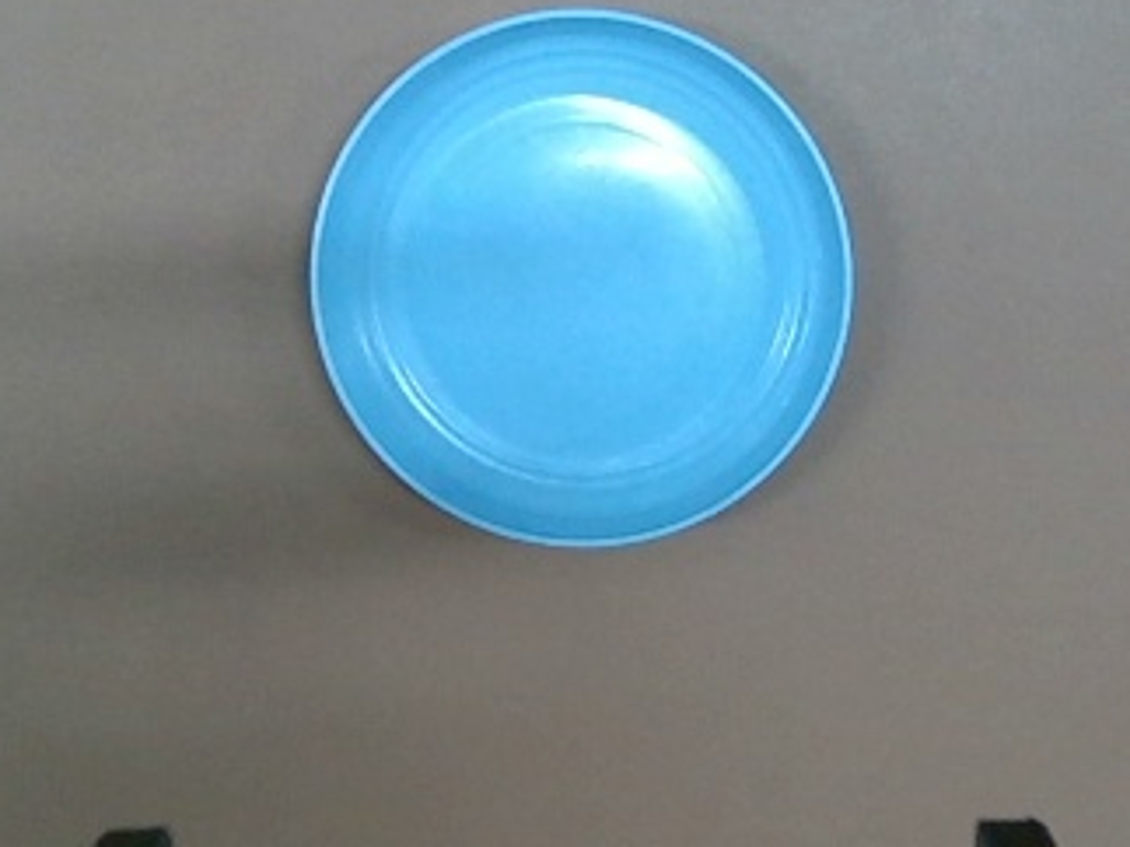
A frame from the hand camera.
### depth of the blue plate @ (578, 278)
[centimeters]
51.2 cm.

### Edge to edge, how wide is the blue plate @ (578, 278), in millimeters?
198 mm.

